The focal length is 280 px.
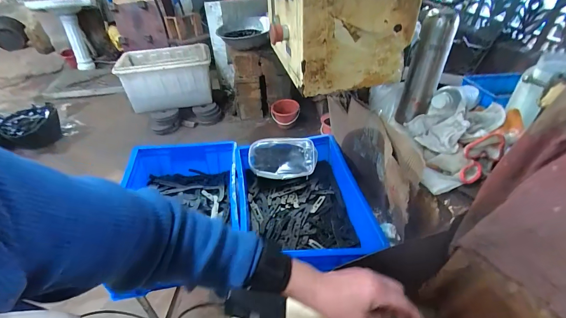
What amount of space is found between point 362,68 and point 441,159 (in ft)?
0.727

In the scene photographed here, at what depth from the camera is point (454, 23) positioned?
1.756 feet

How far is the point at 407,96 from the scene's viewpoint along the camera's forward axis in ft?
2.093

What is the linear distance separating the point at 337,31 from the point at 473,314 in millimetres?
494

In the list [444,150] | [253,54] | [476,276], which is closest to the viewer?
[476,276]

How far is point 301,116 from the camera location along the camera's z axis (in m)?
2.239

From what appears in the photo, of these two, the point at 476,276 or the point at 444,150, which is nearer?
the point at 476,276

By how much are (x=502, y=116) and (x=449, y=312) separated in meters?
0.376

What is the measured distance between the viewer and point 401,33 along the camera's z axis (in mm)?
483

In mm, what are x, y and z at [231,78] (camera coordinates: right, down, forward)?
(-475, -749, 2636)

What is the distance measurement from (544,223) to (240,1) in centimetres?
240.5

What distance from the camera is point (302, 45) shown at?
46.5cm

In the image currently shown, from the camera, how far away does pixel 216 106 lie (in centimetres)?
226.4

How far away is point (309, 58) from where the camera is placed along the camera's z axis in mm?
484

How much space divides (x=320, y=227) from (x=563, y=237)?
18.34 inches

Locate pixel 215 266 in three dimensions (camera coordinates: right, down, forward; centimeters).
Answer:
(-7.9, 12.5, 33.1)

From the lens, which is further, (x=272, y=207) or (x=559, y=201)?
(x=272, y=207)

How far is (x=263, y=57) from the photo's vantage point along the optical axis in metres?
2.135

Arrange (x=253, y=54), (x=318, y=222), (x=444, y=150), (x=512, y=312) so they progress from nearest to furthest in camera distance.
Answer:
(x=512, y=312)
(x=444, y=150)
(x=318, y=222)
(x=253, y=54)

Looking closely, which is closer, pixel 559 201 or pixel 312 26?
pixel 559 201

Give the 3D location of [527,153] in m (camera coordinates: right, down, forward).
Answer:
(0.340, -0.008, 0.395)

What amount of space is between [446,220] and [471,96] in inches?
14.57

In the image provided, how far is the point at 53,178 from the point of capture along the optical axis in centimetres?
22.8
